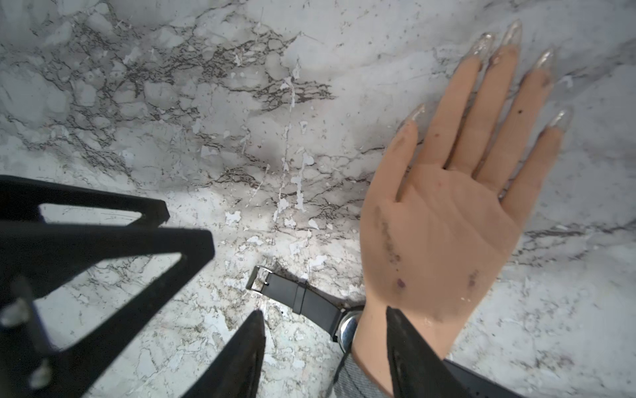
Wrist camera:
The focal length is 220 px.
| estimated depth of point (321,342) | 7.1 inches |
| point (307,299) to point (230,41) straight line | 8.4 inches |
| watch pixel | (309,303) |
